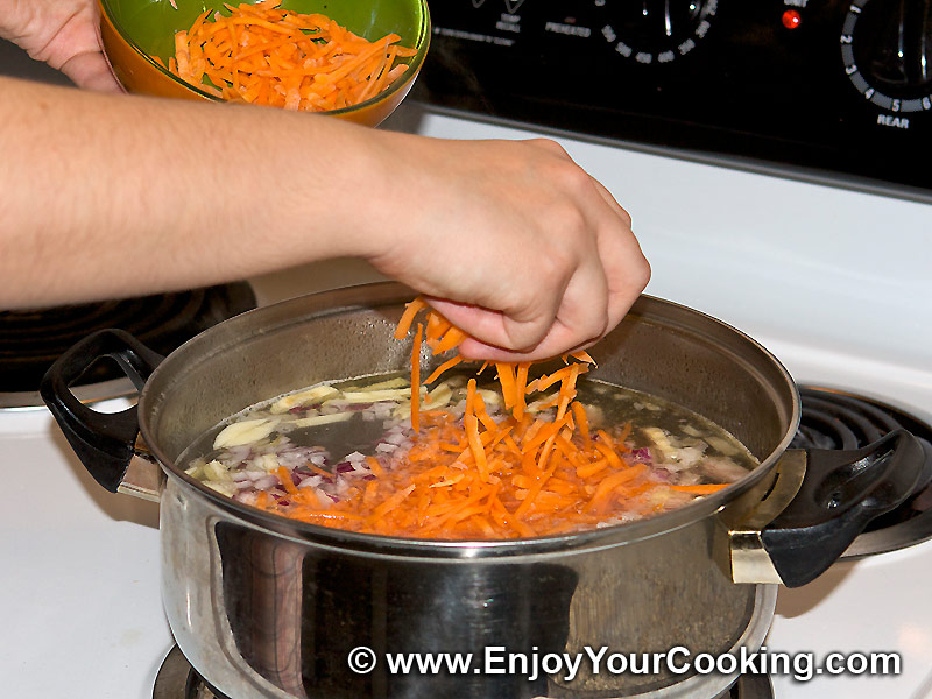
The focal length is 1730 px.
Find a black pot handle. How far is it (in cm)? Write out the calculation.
Location: (92, 424)
Endpoints: (97, 481), (101, 330)
Span in pixels = √((101 - 97)² + (481 - 330)²) = 151 px
Real span ≈ 6.6 cm
Distance from the camera = focal length · real span / span in pixels = 1730 · 6.6 / 151 = 75.6 cm
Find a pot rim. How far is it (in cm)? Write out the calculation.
Location: (442, 548)
Endpoints: (139, 403), (768, 473)
Span in pixels = √((768 - 139)² + (473 - 403)²) = 633 px
Real span ≈ 24.2 cm
Distance from the camera = focal length · real span / span in pixels = 1730 · 24.2 / 633 = 66.1 cm
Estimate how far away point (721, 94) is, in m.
0.96
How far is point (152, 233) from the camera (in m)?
0.63
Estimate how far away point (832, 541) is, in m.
0.69
